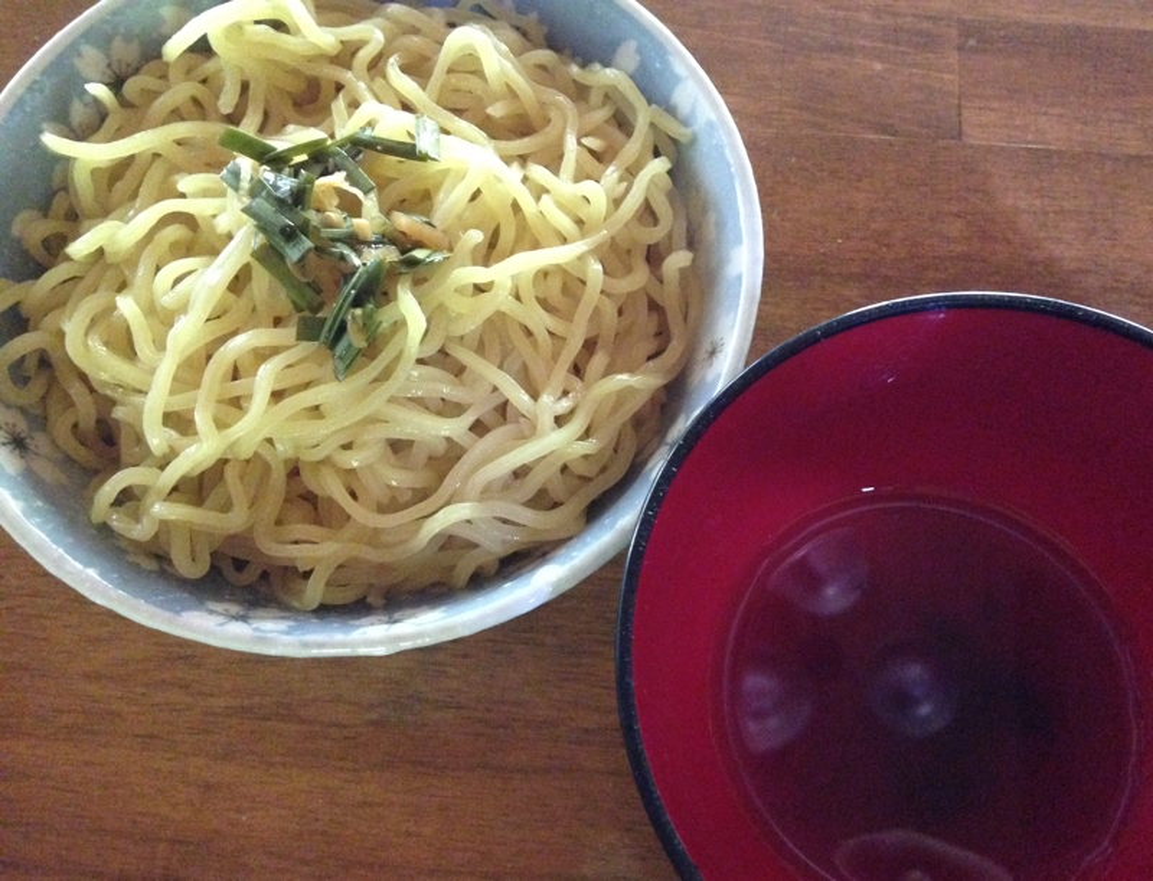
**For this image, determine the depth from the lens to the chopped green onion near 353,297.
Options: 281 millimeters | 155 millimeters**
281 millimeters

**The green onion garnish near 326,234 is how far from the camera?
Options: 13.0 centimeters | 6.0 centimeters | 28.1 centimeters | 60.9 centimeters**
28.1 centimeters

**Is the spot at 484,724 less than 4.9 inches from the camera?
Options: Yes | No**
No

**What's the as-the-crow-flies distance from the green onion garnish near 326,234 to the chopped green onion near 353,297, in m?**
0.015 meters

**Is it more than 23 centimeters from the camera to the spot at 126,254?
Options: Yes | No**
Yes

